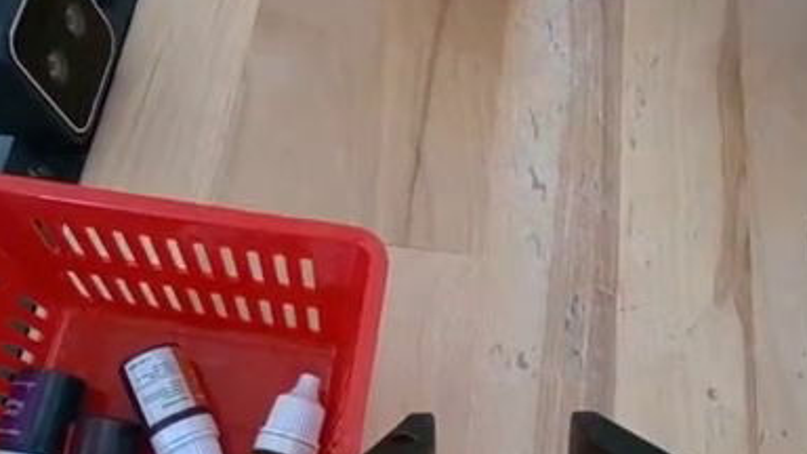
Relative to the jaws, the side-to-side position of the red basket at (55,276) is 0.120 metres to the left.
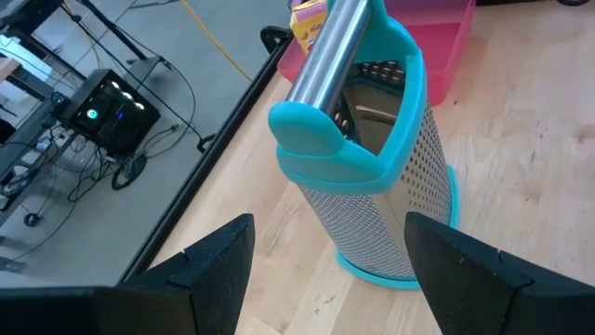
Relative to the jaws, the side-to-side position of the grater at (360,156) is 0.021 metres to the right.
